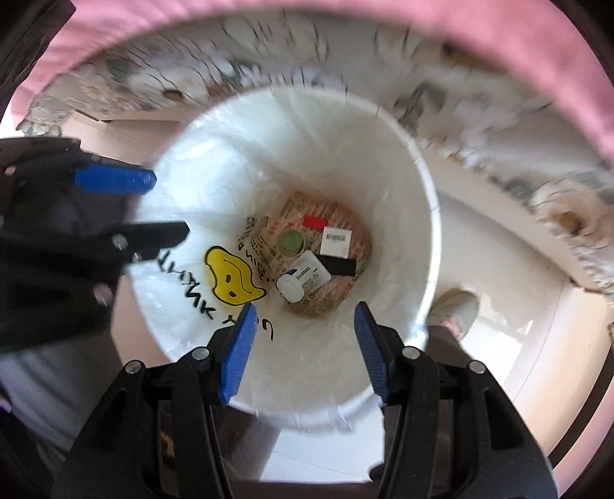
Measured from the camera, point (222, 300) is 27.4 cm away.
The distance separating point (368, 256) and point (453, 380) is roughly 33.0 cm.
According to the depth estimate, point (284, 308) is 34.3 cm from the camera.
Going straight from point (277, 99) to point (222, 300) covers 22.9 cm.
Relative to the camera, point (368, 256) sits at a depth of 38.5 cm.
